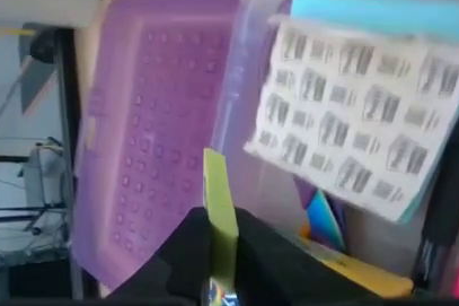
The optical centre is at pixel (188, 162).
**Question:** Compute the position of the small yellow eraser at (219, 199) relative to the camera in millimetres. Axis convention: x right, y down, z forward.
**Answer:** (9, 10, 103)

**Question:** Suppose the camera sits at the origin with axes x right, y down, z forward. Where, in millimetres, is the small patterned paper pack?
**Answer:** (66, -25, 138)

